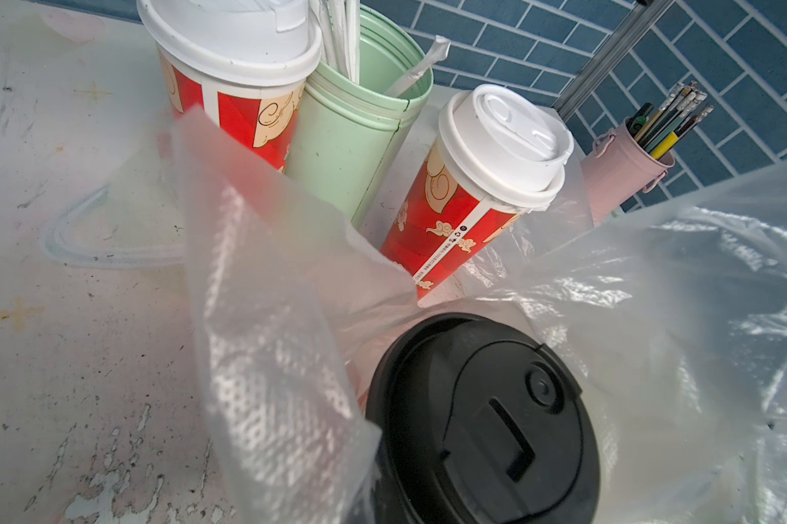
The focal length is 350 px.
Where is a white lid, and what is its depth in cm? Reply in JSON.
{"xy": [510, 146], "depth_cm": 20.3}
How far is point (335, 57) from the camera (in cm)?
22.6
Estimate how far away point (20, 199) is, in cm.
26.5
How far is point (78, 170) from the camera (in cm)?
29.2
